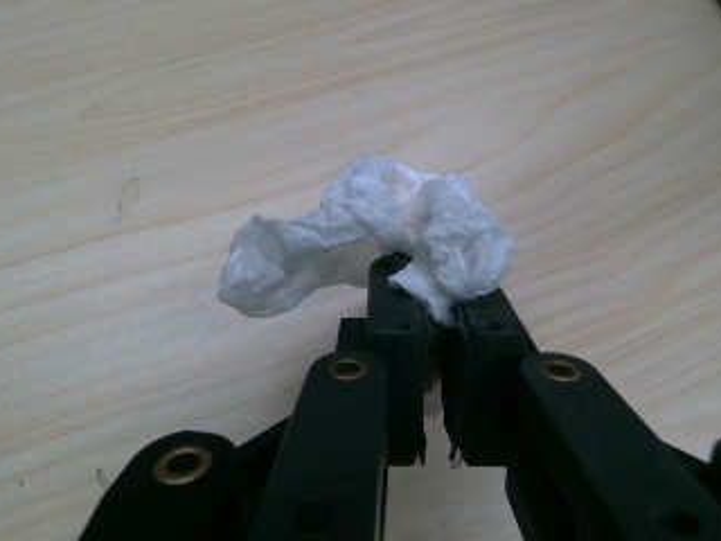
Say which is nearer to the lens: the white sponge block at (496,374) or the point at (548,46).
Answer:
I'd need a view that shows the white sponge block, and this one doesn't.
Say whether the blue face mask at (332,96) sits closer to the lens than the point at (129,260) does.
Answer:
I can't tell, because I don't see any blue face mask.
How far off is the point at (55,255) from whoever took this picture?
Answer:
148 mm
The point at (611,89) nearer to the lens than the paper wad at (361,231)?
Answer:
nope
